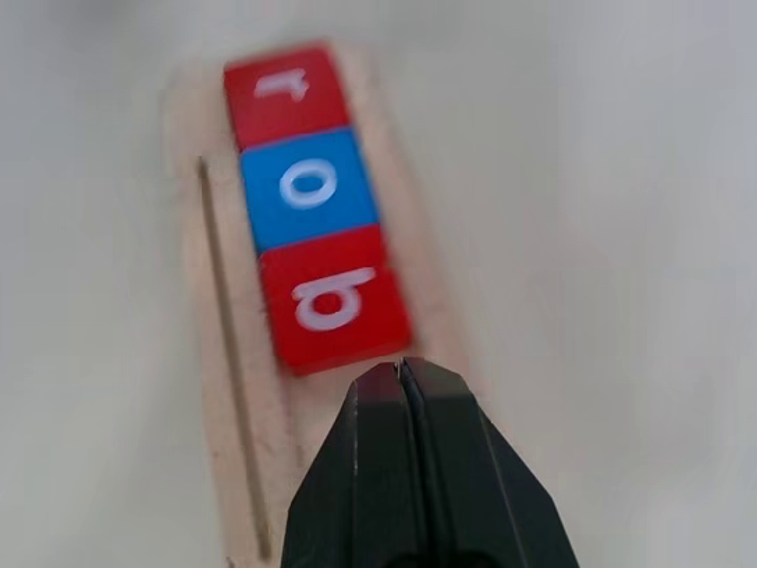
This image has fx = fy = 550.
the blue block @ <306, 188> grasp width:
2.9 centimetres
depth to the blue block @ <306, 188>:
13.2 centimetres
